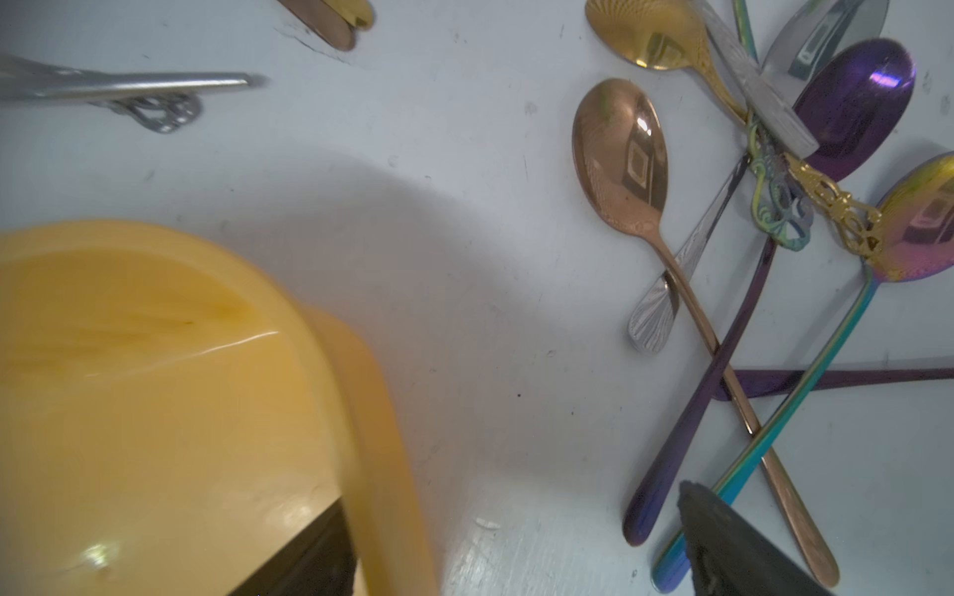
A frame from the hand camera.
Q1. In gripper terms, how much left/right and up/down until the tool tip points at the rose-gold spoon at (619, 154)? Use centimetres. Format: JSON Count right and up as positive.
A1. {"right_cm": 4.7, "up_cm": 7.9}

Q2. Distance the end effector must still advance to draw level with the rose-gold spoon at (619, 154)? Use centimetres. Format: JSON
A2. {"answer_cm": 9.2}

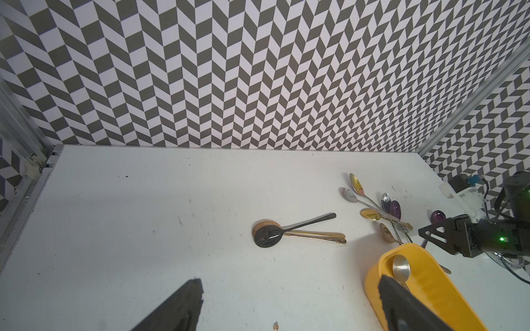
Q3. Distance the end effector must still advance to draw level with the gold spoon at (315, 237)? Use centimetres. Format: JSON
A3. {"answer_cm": 24.3}

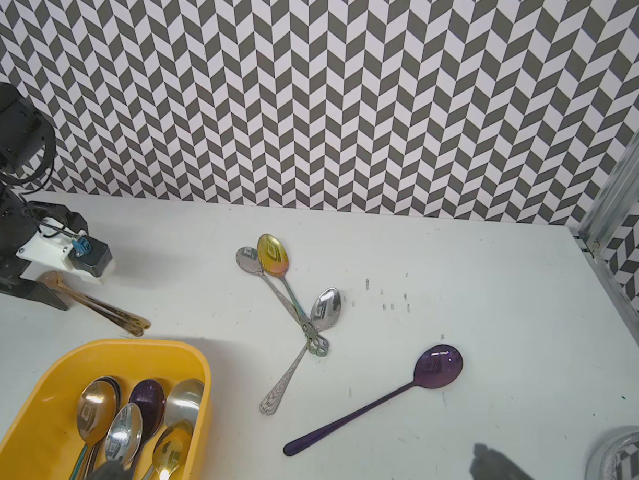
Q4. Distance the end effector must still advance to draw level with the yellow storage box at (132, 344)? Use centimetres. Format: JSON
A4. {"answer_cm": 22.0}

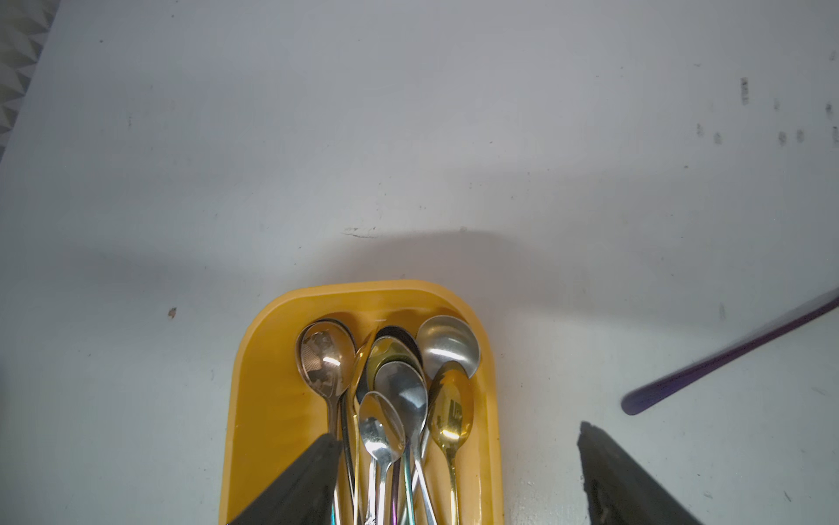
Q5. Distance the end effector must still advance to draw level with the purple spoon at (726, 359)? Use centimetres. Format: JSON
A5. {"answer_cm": 9.0}

